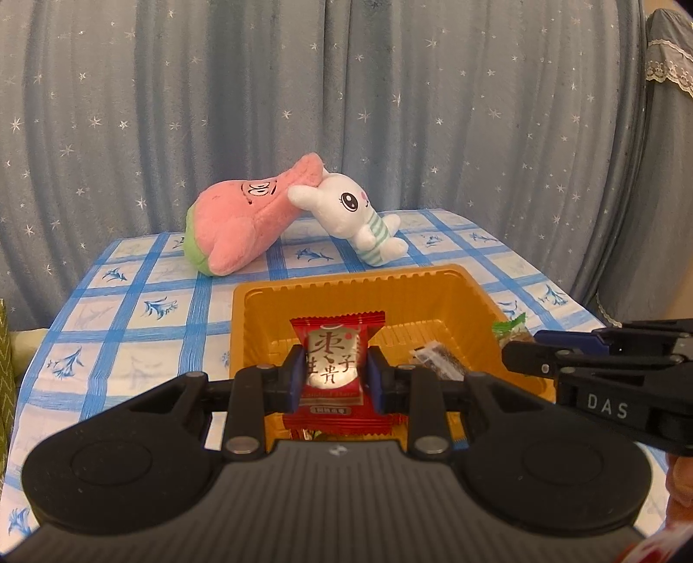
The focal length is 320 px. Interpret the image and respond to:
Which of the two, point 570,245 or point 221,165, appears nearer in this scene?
point 221,165

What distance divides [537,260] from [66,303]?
136.7cm

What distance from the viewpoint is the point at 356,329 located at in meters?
0.151

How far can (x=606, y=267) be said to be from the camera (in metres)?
1.051

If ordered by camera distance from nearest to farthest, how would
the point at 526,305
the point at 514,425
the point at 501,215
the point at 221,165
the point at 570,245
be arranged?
the point at 514,425, the point at 526,305, the point at 221,165, the point at 501,215, the point at 570,245

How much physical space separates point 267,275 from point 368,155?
1.219ft

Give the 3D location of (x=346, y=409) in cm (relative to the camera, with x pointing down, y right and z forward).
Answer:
(6.1, 0.4, 13.6)

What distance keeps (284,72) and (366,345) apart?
1.819 feet

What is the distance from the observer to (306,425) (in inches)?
5.73

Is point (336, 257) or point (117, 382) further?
point (336, 257)

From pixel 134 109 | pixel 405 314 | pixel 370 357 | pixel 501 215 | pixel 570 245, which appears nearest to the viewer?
pixel 370 357

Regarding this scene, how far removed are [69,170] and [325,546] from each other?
0.802 m

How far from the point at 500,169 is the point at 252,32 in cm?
70.8

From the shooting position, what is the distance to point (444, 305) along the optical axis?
384 millimetres

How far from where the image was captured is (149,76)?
481 mm

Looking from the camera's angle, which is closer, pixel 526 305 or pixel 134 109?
pixel 526 305

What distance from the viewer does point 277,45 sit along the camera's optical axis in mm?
479

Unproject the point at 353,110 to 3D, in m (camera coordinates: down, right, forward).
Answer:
(-0.350, 0.035, 0.631)

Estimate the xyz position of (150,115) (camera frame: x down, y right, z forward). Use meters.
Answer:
(-0.326, -0.385, 0.525)

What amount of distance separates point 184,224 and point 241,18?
1.566 ft

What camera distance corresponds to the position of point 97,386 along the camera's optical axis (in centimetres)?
27.1

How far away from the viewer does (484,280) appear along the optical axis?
47.9 centimetres

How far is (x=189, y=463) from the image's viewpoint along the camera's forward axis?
0.051 m
